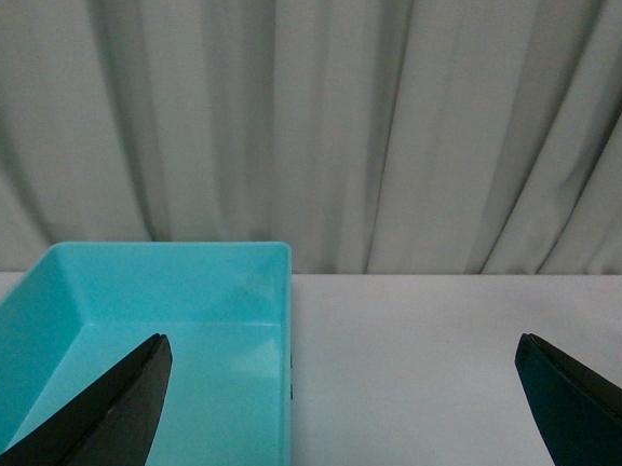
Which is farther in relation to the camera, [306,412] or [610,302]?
[610,302]

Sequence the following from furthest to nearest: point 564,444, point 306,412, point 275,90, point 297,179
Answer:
point 297,179 > point 275,90 > point 306,412 > point 564,444

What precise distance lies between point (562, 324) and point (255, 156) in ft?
1.326

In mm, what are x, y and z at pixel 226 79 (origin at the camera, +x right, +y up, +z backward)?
(-85, 154, -434)

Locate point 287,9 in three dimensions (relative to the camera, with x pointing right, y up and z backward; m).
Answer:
(-0.021, 0.203, -0.395)

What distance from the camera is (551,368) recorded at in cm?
8.9

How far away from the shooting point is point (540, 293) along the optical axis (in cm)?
55.2

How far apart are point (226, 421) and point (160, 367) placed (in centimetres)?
30.9

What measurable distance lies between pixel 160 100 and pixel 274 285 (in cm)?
22.3

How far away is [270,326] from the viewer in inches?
18.70

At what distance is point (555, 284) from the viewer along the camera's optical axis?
572 millimetres

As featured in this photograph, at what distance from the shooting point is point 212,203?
498 mm

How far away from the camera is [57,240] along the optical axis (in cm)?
53.3

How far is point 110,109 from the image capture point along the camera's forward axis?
43.0 cm

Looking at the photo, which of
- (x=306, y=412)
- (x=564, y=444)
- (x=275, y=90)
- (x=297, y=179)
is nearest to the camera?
(x=564, y=444)

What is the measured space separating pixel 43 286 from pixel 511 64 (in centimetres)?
50.3

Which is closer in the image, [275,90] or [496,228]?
[275,90]

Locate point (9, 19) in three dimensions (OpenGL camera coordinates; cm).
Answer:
(-28.3, 20.0, -39.9)

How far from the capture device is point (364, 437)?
1.198 feet

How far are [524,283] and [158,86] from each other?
50.4cm

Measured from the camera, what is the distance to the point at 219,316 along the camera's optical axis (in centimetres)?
47.2

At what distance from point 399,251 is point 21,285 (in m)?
0.416
